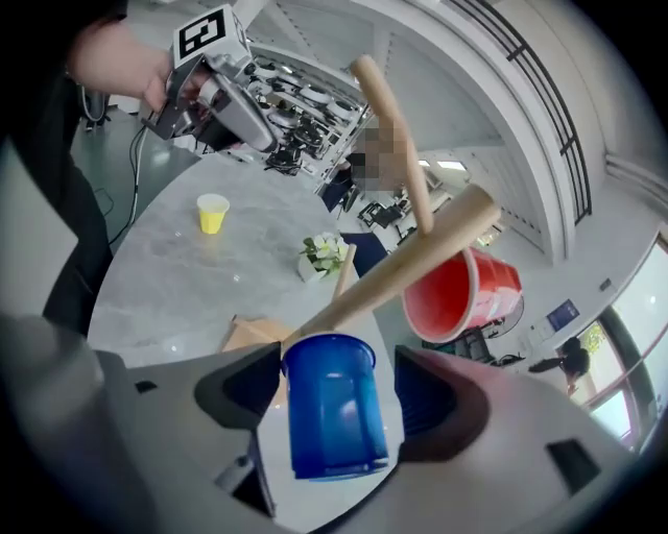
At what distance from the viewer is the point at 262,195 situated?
1.802ft

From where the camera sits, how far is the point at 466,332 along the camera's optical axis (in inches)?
81.02

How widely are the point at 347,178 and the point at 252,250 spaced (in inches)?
89.33

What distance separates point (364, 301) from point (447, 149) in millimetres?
4336

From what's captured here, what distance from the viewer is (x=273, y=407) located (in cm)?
20.1

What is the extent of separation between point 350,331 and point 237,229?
417 millimetres

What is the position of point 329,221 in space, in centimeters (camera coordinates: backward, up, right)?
(-75.0, 23.1, -3.9)

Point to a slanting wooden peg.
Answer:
(402, 274)

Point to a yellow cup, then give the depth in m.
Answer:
(214, 214), 0.278 m

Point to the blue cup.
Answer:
[332,418]

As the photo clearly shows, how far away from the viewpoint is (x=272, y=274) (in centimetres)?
37.3

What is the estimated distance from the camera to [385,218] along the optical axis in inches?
145.42

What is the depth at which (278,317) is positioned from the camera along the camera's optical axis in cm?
31.6

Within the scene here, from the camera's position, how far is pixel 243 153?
1.606 metres

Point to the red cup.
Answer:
(459,295)

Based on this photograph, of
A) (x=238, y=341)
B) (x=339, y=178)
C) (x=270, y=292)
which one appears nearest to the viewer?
(x=238, y=341)

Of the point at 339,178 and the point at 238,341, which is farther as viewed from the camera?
the point at 339,178

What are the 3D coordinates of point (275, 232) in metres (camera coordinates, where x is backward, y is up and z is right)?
(-0.469, 0.116, -0.196)

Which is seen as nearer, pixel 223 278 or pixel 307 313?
pixel 223 278

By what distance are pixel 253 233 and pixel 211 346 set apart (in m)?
0.313

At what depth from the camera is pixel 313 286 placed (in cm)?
43.2
